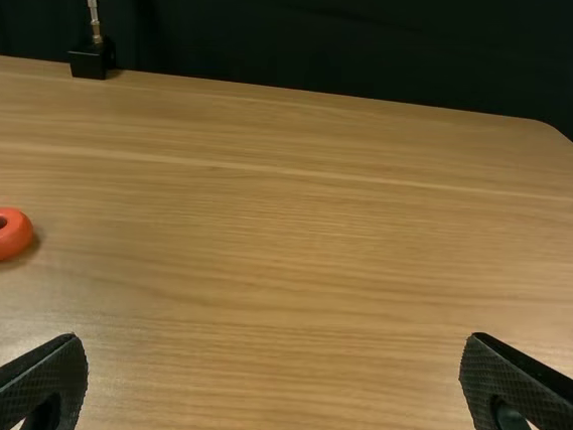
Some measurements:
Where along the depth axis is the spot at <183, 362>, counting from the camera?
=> It's 23.4cm away.
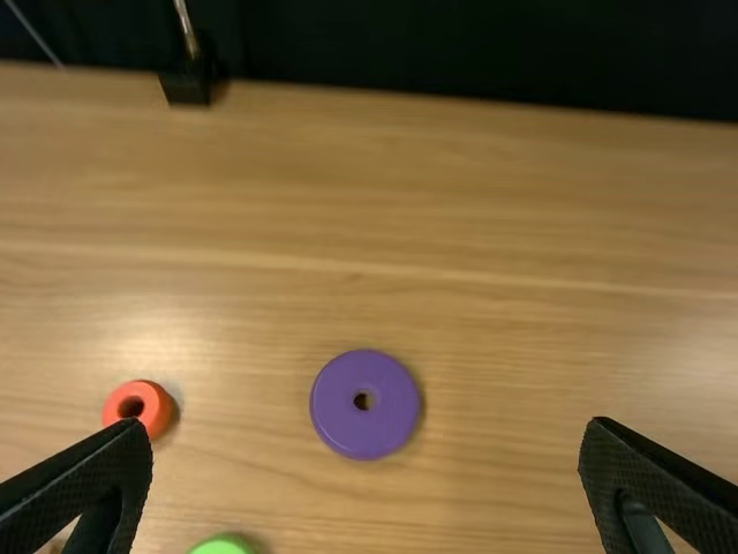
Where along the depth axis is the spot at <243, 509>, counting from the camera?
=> It's 29.2cm away.
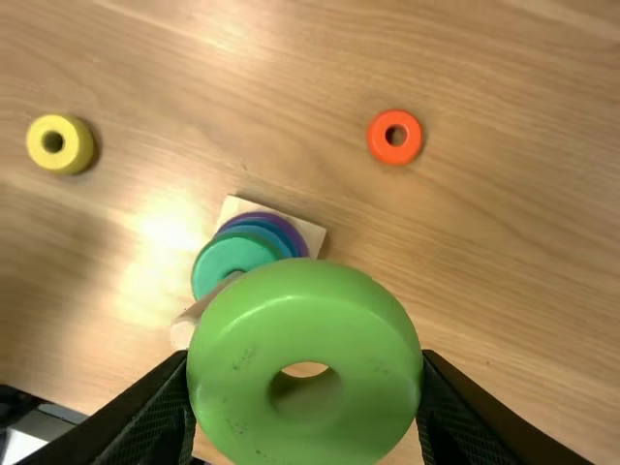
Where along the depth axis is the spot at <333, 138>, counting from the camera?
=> It's 30.9cm away.
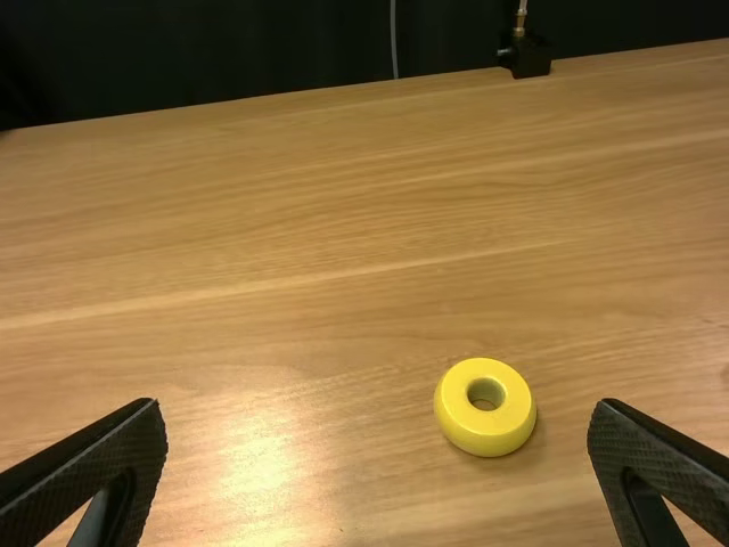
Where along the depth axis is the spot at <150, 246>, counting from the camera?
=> It's 35.2cm away.
